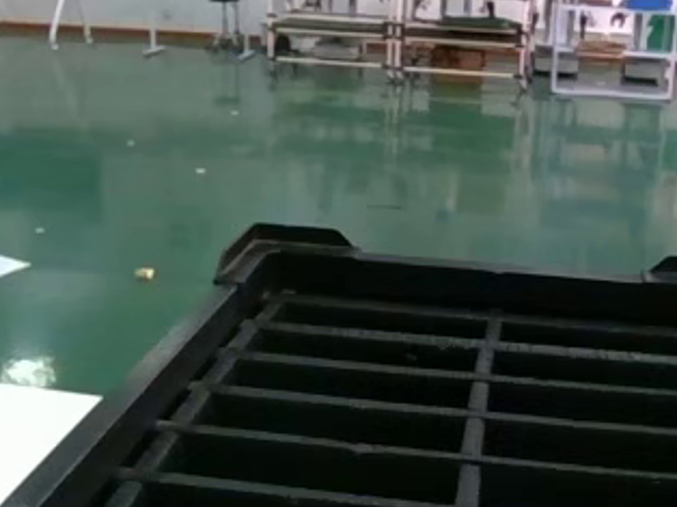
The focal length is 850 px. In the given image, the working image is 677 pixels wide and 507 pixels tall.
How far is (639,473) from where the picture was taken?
0.380 m

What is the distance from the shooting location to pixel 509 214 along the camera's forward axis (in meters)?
3.415

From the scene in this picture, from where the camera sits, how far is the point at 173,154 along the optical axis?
418.7 cm

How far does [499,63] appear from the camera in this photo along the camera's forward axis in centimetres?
590.7

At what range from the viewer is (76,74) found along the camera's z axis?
5.944 metres

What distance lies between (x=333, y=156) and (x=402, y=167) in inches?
14.36

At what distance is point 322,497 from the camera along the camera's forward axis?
14.69 inches

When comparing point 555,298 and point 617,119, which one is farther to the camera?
point 617,119

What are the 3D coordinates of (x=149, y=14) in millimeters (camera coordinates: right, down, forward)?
(-1452, -1870, 6734)

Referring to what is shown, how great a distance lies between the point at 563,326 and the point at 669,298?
71 mm

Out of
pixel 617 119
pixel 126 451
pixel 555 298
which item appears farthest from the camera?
pixel 617 119

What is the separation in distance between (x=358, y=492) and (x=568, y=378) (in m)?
0.153

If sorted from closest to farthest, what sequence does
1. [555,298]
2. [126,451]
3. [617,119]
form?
[126,451]
[555,298]
[617,119]

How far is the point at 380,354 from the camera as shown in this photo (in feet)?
1.660

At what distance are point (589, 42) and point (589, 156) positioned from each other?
1840 mm

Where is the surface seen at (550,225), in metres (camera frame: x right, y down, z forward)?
(0.843, -0.112, 3.282)

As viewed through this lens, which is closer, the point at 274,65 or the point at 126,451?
the point at 126,451

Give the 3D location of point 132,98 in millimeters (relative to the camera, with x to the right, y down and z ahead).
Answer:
(-1236, -949, 5288)

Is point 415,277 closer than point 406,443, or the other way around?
point 406,443

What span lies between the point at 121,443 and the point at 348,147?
397.6 centimetres

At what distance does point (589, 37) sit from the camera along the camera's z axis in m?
5.745

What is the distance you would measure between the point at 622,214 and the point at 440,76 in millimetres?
2851

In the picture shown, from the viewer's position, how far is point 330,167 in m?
4.024
